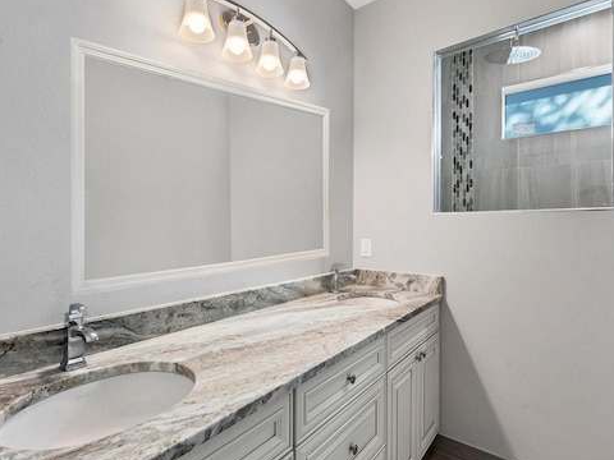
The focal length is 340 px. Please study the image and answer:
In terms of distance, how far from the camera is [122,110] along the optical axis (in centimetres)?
112

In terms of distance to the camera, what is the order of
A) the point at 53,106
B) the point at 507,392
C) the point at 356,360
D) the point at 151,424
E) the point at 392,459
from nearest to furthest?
the point at 151,424, the point at 53,106, the point at 356,360, the point at 392,459, the point at 507,392

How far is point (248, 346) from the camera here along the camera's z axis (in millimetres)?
1115

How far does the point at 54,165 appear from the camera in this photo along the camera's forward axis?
3.11ft

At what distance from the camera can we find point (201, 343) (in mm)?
1135

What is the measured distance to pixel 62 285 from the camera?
97 centimetres

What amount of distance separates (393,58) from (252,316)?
5.51 feet

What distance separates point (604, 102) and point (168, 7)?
1838 mm

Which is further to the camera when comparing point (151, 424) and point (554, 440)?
point (554, 440)

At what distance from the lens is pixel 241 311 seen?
1.48 metres

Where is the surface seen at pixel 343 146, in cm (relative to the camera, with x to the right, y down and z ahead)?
(21, -51, 212)

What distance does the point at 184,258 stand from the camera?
130 cm

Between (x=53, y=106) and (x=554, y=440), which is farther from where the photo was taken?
(x=554, y=440)

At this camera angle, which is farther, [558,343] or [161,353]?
[558,343]

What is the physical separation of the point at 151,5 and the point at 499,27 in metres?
1.63

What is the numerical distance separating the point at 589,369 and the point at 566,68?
136 centimetres

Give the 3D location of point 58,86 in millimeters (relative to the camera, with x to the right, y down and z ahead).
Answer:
(-731, -421, 952)

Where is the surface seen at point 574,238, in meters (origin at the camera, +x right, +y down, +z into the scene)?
(1.15, 0.03, 1.58)

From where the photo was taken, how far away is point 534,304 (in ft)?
5.51

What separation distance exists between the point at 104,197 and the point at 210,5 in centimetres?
88

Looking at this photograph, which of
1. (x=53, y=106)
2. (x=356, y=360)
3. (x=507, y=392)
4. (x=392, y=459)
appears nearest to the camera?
(x=53, y=106)

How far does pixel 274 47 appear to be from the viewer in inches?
60.2

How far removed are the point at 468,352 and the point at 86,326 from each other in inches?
69.2
